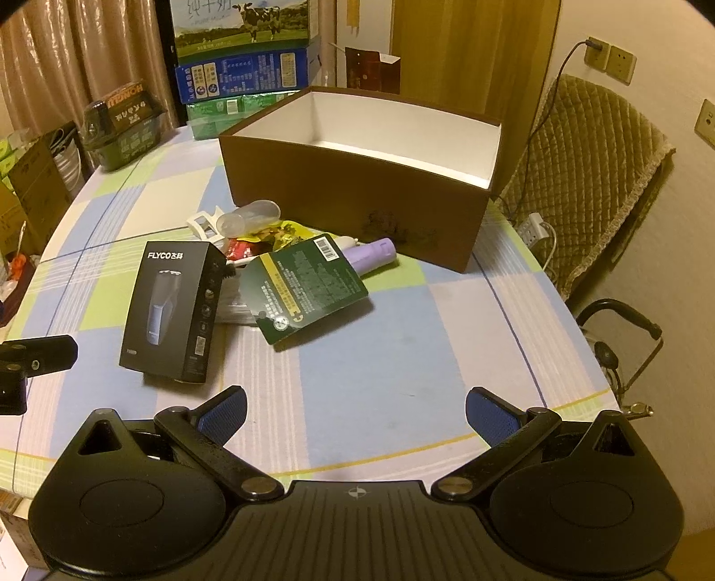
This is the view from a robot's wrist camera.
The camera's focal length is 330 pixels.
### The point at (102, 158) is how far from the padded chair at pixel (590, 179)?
111.1 centimeters.

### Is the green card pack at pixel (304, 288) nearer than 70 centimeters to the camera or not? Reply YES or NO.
YES.

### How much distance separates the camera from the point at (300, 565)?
3.6 centimeters.

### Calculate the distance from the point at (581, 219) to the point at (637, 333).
33.1 centimeters.

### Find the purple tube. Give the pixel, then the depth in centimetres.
(372, 256), 36.0 centimeters

